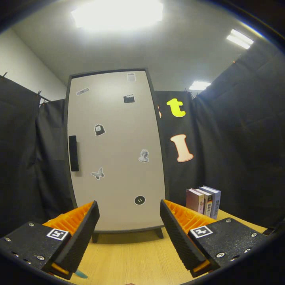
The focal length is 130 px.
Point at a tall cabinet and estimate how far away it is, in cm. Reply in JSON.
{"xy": [114, 150], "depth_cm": 43.3}
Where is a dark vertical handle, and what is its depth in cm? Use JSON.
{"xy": [73, 152], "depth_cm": 41.6}
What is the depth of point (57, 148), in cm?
112.8
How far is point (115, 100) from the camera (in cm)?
45.3
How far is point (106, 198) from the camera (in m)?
0.412
